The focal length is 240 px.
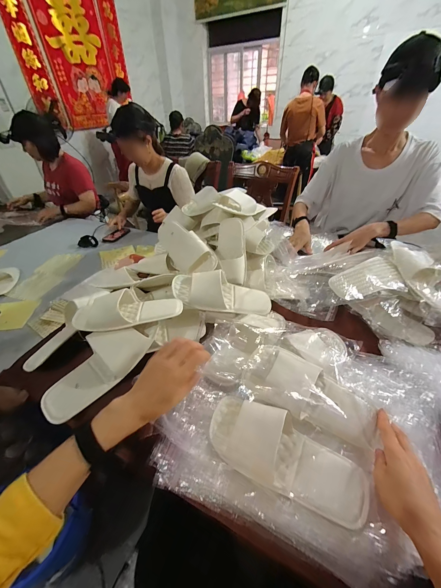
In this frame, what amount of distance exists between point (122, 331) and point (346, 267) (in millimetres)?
582

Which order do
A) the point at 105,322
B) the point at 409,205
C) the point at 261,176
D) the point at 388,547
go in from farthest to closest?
1. the point at 261,176
2. the point at 409,205
3. the point at 105,322
4. the point at 388,547

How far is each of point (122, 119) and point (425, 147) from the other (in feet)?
4.06

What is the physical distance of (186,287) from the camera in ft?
2.04

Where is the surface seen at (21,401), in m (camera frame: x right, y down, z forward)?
(-0.484, 0.261, 0.585)

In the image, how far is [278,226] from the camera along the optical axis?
106.2 centimetres

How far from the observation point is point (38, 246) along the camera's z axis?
1418mm

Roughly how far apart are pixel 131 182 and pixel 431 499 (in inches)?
64.91

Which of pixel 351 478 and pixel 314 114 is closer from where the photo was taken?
pixel 351 478

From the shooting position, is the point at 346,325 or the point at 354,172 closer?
the point at 346,325

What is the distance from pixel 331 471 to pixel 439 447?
16.8 centimetres

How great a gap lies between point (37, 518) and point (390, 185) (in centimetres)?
128.3

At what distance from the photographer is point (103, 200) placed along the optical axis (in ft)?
5.83

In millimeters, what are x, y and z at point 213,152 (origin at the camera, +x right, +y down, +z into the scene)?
(-64, -1320, 2250)

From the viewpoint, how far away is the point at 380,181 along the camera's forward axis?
0.95 meters

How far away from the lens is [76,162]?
1.52 m

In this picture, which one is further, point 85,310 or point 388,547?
point 85,310

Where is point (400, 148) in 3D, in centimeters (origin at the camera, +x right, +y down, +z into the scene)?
(65.9, -53.5, 88.3)

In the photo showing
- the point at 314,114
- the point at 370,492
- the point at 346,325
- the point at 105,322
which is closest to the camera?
the point at 370,492

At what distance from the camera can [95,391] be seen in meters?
0.47

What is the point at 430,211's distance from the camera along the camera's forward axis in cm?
83.9

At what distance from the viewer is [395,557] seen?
0.940ft

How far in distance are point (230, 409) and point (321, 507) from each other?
0.17m
